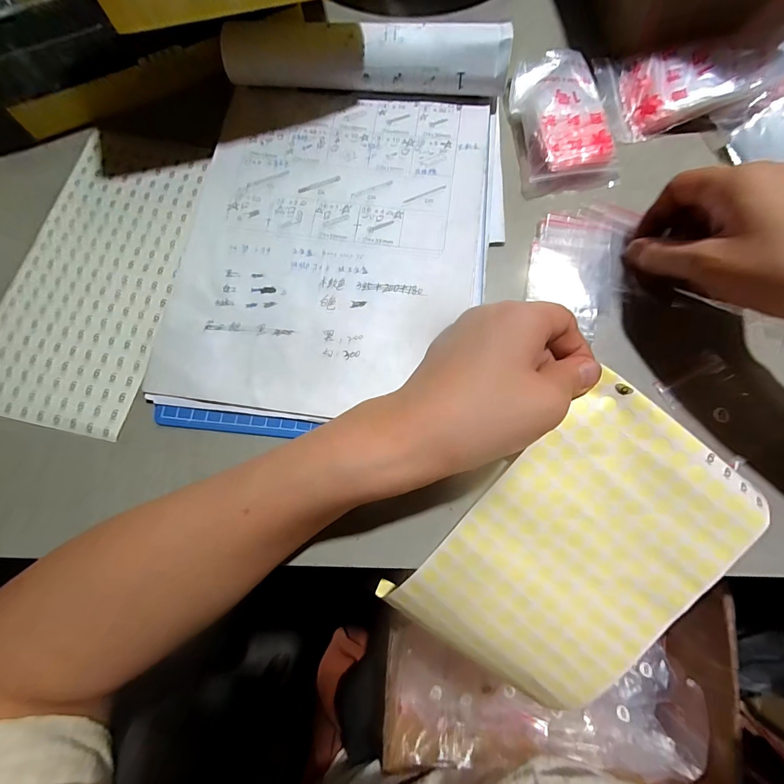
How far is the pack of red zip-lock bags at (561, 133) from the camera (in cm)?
28.6
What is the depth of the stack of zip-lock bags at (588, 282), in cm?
26.5
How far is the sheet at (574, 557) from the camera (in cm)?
21.5
